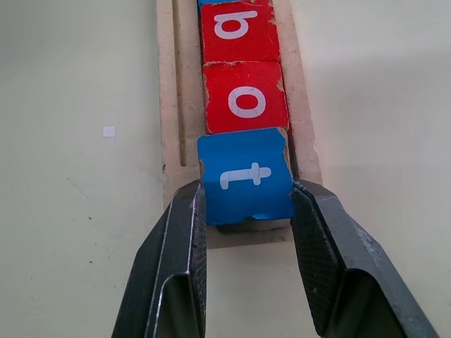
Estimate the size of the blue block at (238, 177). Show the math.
True size ≈ 2.9 cm
Opposite edges: (202, 181), (289, 172)
Size in pixels = √((289 - 202)² + (181 - 172)²) = 87 px
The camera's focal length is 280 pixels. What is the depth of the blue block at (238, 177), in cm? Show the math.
Distance = focal length · true size / size in pixels = 280 · 2.9 / 87 = 9.3 cm
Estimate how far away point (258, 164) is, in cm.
9.3
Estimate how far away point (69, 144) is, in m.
0.116
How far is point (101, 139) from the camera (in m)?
0.115
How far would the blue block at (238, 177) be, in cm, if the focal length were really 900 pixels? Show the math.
Distance = focal length · true size / size in pixels = 900 · 2.9 / 87 = 30.0 cm
